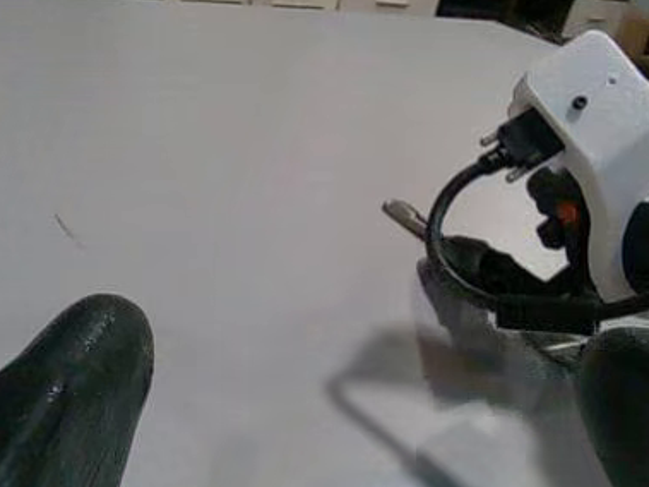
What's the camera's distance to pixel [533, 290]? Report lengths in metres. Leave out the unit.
0.31
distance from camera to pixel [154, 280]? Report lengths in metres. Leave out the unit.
0.29
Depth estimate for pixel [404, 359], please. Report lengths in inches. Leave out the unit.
11
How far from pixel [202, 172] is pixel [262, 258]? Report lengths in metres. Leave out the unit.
0.09
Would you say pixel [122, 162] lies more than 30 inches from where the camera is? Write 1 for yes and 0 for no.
0
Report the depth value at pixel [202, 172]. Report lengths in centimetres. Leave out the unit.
39
